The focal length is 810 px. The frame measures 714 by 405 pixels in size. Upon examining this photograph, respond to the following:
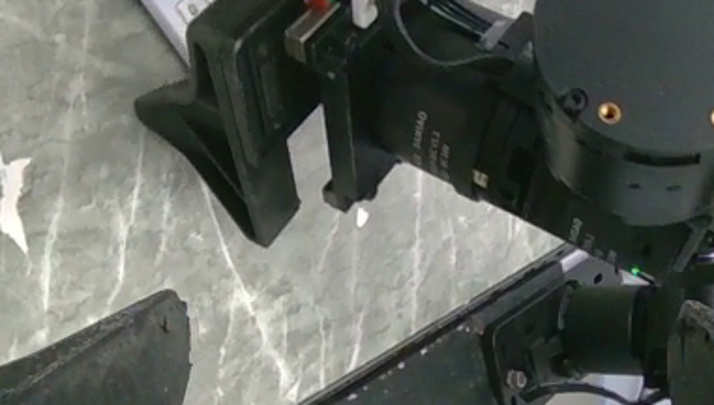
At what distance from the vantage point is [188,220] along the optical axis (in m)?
0.343

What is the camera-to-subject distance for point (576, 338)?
20.79 inches

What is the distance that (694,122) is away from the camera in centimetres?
15.2

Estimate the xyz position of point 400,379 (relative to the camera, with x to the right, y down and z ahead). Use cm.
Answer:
(2.4, 9.5, 43.4)

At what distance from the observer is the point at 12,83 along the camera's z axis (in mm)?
295

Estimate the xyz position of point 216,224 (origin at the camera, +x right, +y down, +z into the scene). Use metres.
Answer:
(-0.058, 0.009, 0.354)

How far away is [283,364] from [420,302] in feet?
0.347

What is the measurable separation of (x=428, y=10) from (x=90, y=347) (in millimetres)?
160

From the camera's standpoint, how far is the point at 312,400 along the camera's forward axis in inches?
15.89

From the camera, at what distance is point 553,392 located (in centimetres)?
53.4

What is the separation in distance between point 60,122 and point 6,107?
0.063 ft

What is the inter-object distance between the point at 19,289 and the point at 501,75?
179 mm

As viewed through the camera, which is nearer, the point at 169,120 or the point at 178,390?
the point at 178,390

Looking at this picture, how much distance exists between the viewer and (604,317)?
51.7 centimetres

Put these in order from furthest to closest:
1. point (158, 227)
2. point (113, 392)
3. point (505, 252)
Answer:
1. point (505, 252)
2. point (158, 227)
3. point (113, 392)

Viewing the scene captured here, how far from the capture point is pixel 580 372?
53.5 cm

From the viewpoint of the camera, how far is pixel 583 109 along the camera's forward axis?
15.7cm

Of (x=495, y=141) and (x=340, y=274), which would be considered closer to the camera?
(x=495, y=141)

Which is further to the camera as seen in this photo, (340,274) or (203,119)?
(340,274)

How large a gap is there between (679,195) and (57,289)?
220mm

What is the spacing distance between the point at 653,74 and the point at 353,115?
0.357 feet

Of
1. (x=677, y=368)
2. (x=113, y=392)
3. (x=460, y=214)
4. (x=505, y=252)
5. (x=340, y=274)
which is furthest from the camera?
(x=505, y=252)

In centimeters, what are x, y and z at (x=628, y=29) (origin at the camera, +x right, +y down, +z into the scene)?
(5.5, -3.5, 15.9)
